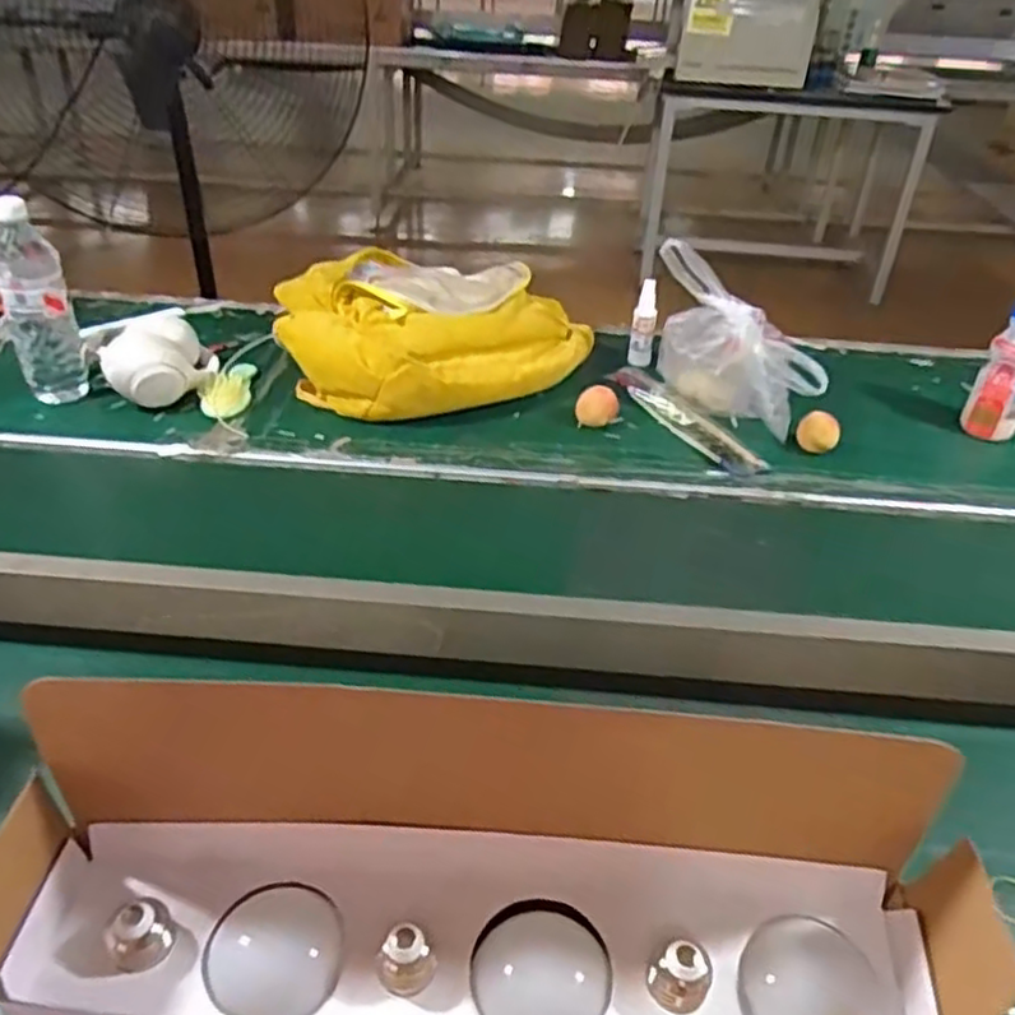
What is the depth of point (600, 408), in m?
0.962
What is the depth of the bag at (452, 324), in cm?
110.6
